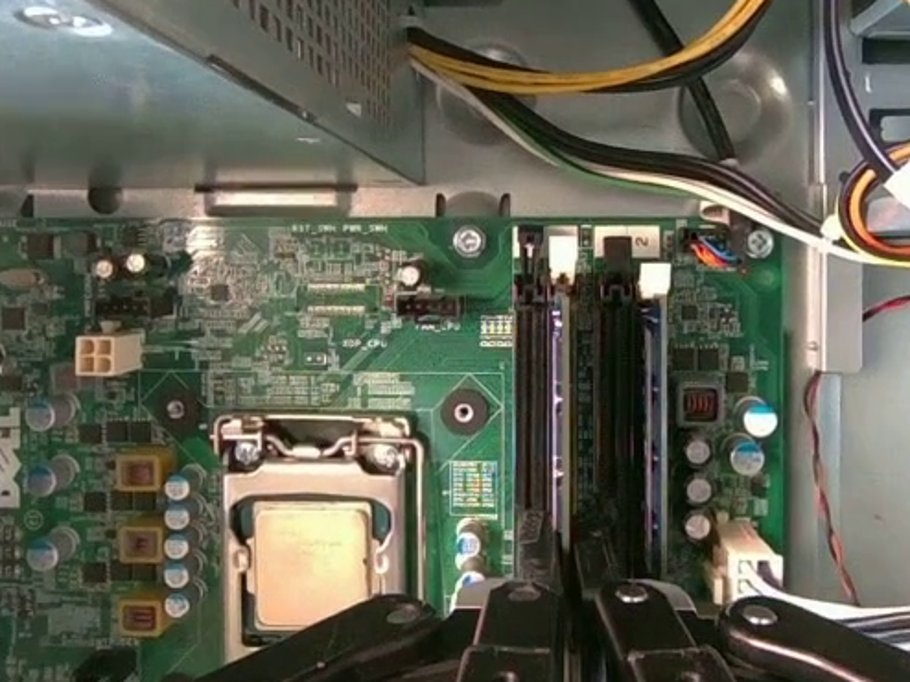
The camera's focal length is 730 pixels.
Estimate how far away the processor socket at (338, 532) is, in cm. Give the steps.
Physical span ≈ 5.0 cm
Opposite edges: (222, 538), (423, 528)
Apparent span = √((423 − 222)² + (538 − 528)²) = 201 px
Depth = focal length × physical span / apparent span = 730 × 5.0 / 201 = 18.2 cm
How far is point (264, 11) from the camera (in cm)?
8.6
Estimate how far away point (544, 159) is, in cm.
19.3
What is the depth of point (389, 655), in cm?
9.3
